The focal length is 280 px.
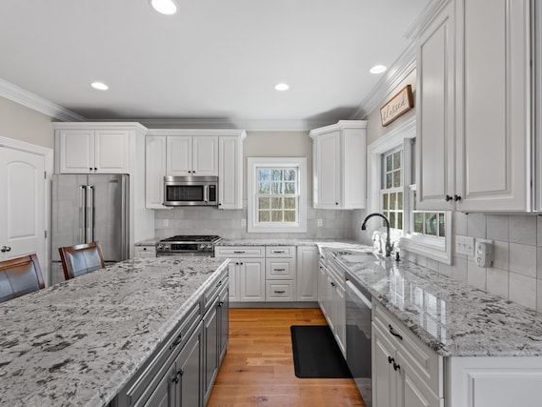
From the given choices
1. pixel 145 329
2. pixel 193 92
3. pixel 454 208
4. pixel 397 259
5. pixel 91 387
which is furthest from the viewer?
pixel 193 92

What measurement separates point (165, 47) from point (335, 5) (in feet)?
4.50

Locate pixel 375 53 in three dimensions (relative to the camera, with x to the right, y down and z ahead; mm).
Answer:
(887, -1261, 2302)

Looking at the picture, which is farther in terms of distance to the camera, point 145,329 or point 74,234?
point 74,234

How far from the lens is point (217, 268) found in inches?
81.9

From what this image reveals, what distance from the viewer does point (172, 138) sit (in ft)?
13.0

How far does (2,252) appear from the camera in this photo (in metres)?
3.04

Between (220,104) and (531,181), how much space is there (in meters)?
3.27

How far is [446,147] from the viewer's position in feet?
4.47

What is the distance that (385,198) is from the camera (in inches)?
128

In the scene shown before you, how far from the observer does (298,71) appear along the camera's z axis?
265cm

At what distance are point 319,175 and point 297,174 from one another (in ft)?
1.85

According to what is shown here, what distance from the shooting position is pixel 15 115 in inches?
126

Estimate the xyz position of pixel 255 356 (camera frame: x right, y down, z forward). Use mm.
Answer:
(-137, 1415, 2552)

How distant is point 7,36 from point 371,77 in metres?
3.09

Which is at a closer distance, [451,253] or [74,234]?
[451,253]

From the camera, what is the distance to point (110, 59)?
248cm

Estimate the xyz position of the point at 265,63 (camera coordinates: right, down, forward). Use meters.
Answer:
(-0.05, -1.26, 2.49)

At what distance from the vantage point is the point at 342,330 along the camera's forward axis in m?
2.37

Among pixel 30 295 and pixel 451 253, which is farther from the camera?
pixel 451 253

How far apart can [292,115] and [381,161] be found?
4.68 ft

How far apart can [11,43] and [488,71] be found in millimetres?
3249

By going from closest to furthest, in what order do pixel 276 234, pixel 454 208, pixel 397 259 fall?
1. pixel 454 208
2. pixel 397 259
3. pixel 276 234
